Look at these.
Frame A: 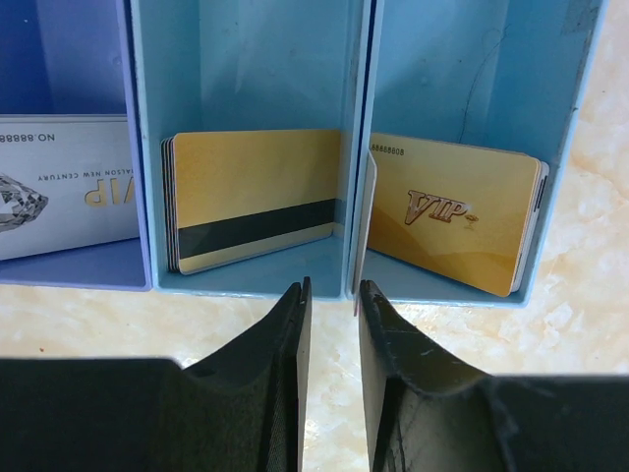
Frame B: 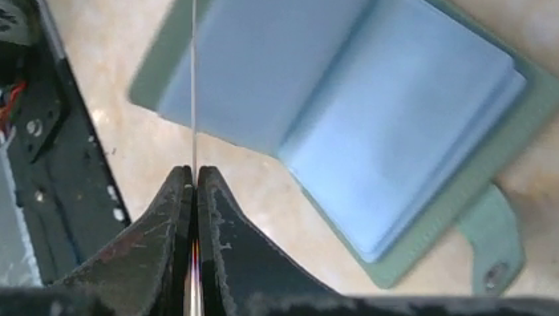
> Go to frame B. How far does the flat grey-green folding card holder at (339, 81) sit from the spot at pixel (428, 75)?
0.039 metres or so.
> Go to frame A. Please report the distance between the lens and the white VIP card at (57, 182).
The white VIP card at (57, 182) sits about 0.176 metres away.
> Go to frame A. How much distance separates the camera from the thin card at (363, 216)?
I'd estimate 0.156 metres.
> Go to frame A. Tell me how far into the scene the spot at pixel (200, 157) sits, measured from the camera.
Maybe 0.164 metres.
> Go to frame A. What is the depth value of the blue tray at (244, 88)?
It's about 0.215 metres away.
